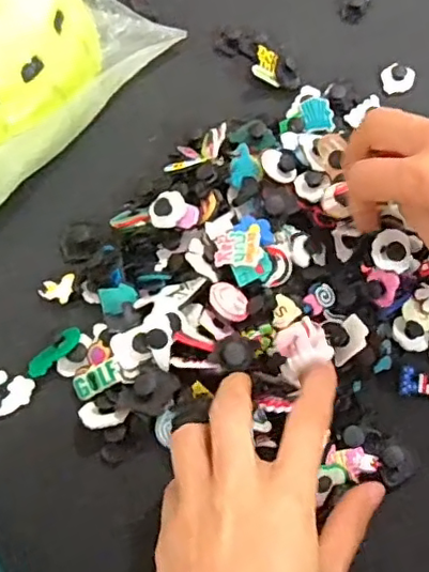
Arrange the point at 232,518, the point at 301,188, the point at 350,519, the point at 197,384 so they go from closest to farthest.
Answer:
the point at 232,518
the point at 350,519
the point at 197,384
the point at 301,188

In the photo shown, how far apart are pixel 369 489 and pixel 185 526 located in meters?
0.091

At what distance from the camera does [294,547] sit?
23.8 centimetres

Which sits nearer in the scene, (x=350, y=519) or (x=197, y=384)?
(x=350, y=519)

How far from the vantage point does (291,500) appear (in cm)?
24.9

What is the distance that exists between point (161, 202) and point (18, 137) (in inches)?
3.69

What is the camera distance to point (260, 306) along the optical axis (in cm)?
34.9

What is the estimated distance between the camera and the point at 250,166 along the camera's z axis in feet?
1.267

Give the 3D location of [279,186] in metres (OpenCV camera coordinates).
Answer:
(0.043, -0.062, 0.384)

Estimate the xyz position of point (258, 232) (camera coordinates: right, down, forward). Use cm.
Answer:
(2.8, -3.1, 36.0)

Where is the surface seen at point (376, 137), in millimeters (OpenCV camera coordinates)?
(83, -75, 303)

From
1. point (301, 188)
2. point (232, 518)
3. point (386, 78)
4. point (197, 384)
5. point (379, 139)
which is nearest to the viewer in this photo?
point (232, 518)

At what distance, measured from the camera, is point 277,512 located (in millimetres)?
245

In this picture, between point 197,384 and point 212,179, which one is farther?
point 212,179

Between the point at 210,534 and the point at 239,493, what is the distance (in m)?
0.019

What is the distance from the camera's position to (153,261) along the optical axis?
385mm

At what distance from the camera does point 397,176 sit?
282 mm

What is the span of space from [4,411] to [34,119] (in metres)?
0.175

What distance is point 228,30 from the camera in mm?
459

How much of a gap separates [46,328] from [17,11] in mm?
189

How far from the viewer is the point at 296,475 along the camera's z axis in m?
0.259

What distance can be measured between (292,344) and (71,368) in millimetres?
131

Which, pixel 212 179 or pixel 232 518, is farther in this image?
pixel 212 179
